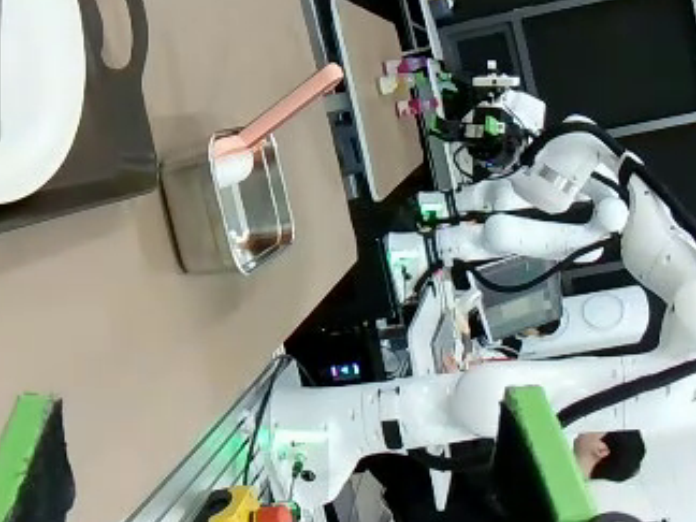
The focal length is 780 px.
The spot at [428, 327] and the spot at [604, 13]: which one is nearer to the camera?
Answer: Should be the spot at [428, 327].
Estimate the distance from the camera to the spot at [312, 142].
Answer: About 3.8 feet from the camera.
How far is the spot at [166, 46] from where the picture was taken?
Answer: The camera is 2.3 feet from the spot at [166, 46].
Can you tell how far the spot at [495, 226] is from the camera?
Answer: It's roughly 7.2 feet from the lens.
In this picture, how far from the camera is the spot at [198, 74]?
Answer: About 2.5 feet from the camera.
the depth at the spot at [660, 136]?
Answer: Depth: 15.5 feet.
